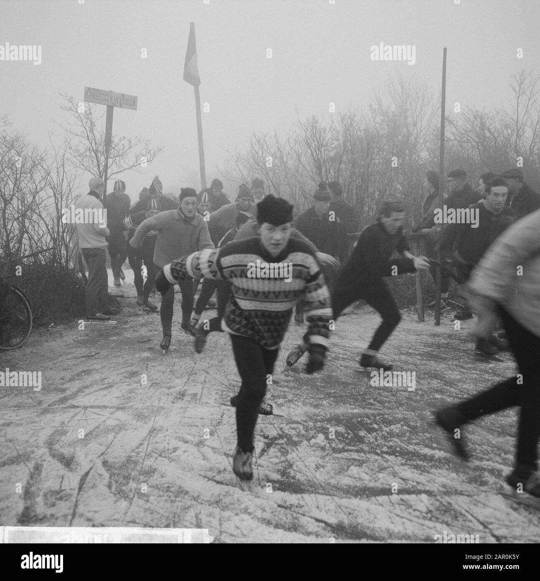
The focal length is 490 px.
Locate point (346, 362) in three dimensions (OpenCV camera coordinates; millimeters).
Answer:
(869, 814, 5613)

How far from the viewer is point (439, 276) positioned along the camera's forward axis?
730cm

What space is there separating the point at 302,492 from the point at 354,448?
677 mm

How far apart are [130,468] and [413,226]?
6.37m

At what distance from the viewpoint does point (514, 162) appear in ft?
34.5

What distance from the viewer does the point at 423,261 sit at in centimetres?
474

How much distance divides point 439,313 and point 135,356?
14.2ft

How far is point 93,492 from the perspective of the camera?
9.60ft

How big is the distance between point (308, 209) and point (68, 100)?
467cm

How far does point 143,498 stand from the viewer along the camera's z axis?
2840 millimetres

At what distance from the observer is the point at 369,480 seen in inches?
118

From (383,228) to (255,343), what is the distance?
2367 mm

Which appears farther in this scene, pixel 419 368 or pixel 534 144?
pixel 534 144

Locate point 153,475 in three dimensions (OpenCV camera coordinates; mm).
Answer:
(-730, 1164, 3105)

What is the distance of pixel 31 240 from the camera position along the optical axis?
7.48 metres

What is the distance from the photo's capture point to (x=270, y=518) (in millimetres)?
2619

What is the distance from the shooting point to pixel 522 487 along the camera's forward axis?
8.80ft

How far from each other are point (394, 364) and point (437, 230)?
2.75 m

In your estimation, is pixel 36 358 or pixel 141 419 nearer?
pixel 141 419

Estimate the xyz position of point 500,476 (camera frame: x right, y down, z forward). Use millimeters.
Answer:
(1394, 1125, 2992)
